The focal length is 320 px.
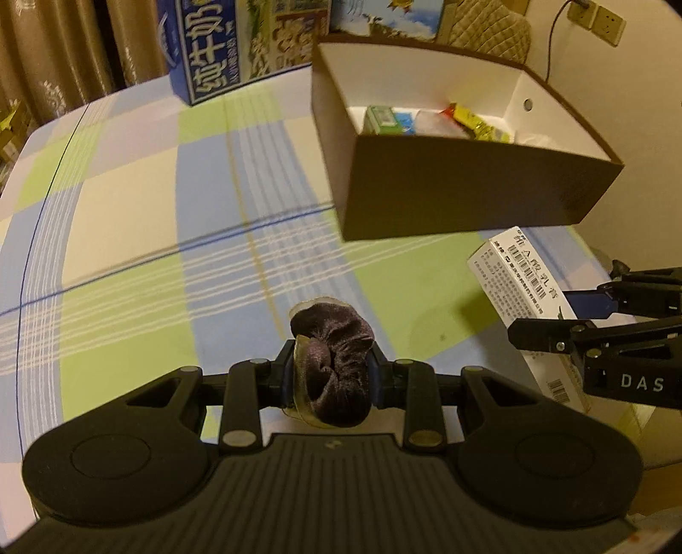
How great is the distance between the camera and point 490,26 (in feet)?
1.837

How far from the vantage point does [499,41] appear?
0.595 metres

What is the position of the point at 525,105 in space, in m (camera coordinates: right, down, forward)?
(0.313, -0.269, 0.398)

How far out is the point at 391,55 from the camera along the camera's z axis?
1.164 feet

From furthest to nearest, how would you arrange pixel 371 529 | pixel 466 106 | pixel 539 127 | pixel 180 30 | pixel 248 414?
pixel 466 106, pixel 539 127, pixel 180 30, pixel 248 414, pixel 371 529

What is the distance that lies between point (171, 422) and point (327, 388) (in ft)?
0.243

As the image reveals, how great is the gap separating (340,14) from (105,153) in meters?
0.475

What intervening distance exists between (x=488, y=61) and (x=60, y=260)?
0.632 metres

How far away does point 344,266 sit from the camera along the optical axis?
0.933 feet

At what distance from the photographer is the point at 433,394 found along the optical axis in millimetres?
79

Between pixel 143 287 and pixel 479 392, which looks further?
pixel 143 287

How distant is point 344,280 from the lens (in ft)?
0.906

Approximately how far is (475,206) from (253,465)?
290 mm

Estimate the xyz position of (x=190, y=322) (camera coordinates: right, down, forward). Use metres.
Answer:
(-0.119, 0.043, 0.243)

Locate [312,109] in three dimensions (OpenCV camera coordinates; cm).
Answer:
(-2.9, -22.3, 39.9)

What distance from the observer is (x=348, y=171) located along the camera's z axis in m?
0.229

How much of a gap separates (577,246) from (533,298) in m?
0.262

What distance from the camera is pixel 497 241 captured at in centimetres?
17.3

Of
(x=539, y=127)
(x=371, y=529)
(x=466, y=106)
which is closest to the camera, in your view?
(x=371, y=529)

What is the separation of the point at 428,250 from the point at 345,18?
0.485m

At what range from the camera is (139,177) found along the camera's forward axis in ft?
1.078

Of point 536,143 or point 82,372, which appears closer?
point 82,372

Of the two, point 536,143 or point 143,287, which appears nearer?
point 143,287
